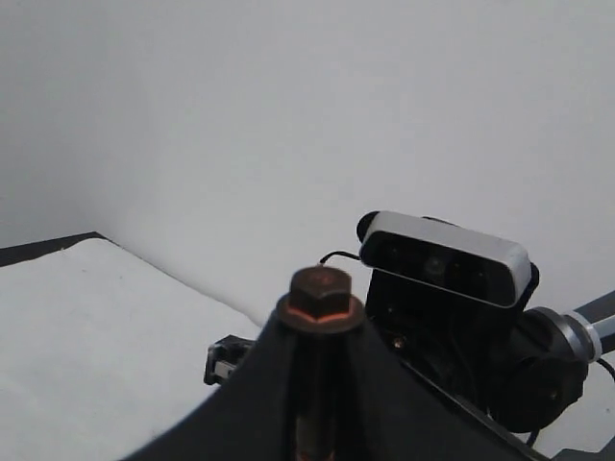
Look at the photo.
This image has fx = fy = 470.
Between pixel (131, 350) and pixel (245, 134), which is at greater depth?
pixel (245, 134)
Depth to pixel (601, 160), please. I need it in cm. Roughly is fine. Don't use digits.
fifty-three centimetres
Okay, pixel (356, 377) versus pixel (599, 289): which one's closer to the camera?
pixel (356, 377)
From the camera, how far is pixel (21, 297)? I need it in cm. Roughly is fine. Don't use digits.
fifty-six centimetres
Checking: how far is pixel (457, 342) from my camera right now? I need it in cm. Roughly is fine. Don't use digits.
twenty-four centimetres
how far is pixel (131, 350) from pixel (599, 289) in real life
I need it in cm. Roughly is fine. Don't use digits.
fifty-five centimetres
